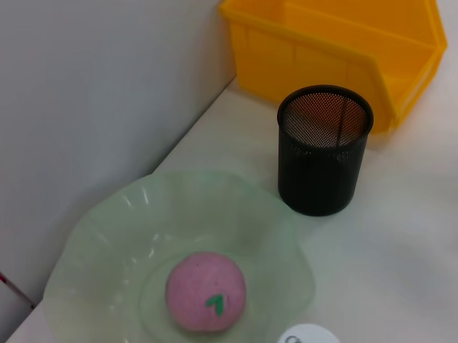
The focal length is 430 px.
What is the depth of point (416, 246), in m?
0.41
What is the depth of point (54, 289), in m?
0.36
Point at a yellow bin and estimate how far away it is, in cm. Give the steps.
Position in the image: (379, 49)
Endpoints: (237, 66), (438, 66)
Apparent size = 438 - 237 = 201 px
True size ≈ 23.2 cm
Distance from the camera = focal length * true size / apparent size = 430 * 23.2 / 201 = 49.6 cm
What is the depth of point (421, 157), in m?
0.48
